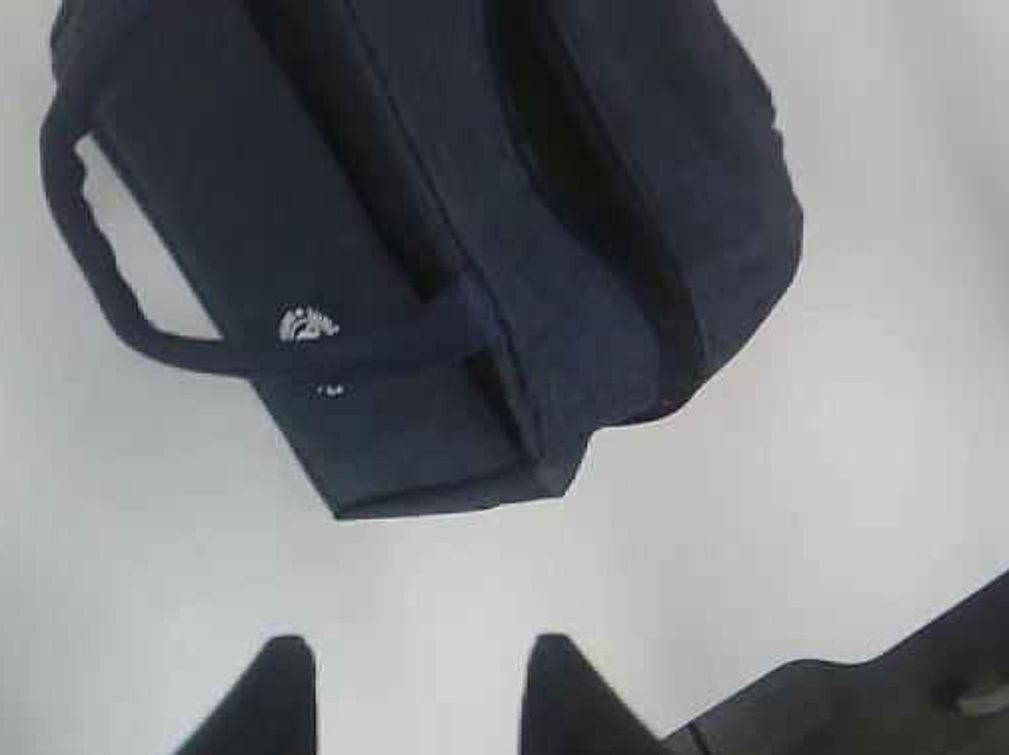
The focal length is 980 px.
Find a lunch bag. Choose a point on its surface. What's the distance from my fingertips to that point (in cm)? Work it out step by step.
Where the fingertips would meet: at (426, 737), depth ~ 12.0 cm
Lunch bag: at (364, 242), depth ~ 30.1 cm
Forward = object depth - fingertip depth = 30.1 - 12.0 = 18.1 cm
Right of the fingertips ~ -1.5 cm
Down from the fingertips ~ -9.8 cm
Distance = sqrt(forward**2 + right**2 + down**2) = sqrt(18.1**2 + (-1.5)**2 + (-9.8)**2) = 20.6 cm
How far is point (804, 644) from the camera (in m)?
0.52
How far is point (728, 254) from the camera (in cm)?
29.1
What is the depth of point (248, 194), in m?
0.33
